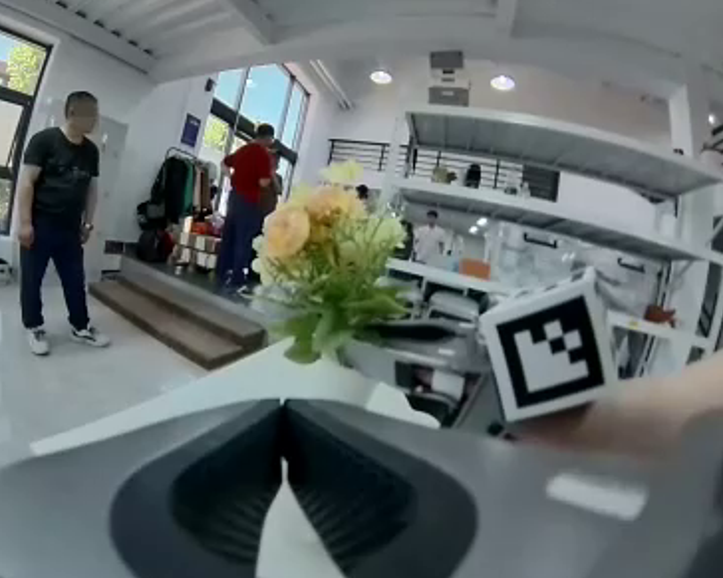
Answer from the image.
Q1. What's the distance from my viewpoint to pixel (412, 6) in feet?
A1. 5.7

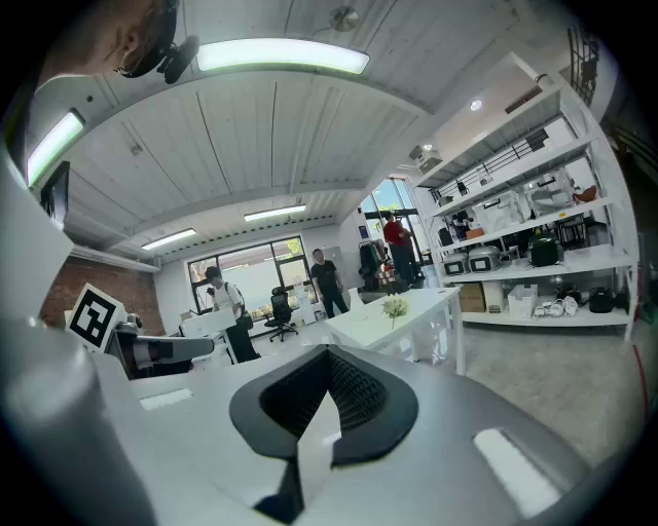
Q2. What's the distance from my viewpoint to pixel (282, 237) in feet?
A2. 15.0

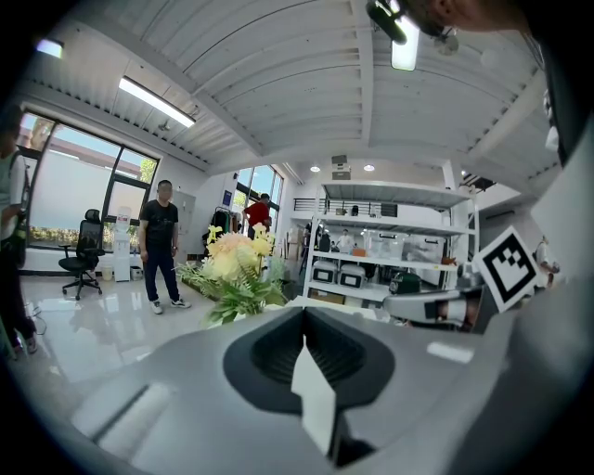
Q3. What's the distance from my viewpoint to pixel (262, 178) in feet?
A3. 19.3

